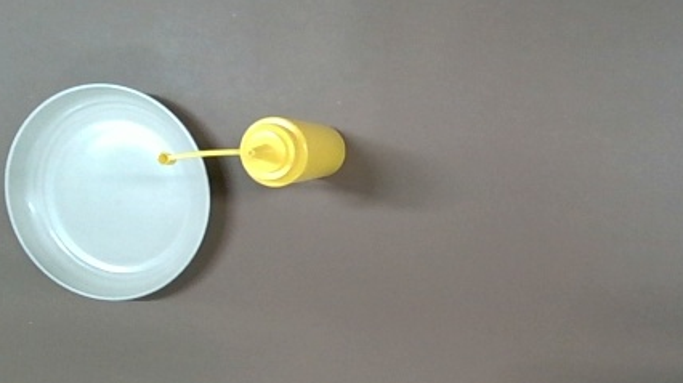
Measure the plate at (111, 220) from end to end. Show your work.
True size: about 19.6 cm
Opposite edges: (107, 85), (107, 298)
Size in the image = 298 - 85 = 213 px
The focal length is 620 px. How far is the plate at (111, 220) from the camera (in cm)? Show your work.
Depth = focal length * true size / size in the image = 620 * 19.6 / 213 = 57.1 cm
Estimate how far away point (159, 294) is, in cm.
59.4
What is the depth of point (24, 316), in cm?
61.4
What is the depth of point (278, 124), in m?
0.426
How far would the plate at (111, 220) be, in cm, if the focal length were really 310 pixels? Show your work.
Depth = focal length * true size / size in the image = 310 * 19.6 / 213 = 28.5 cm
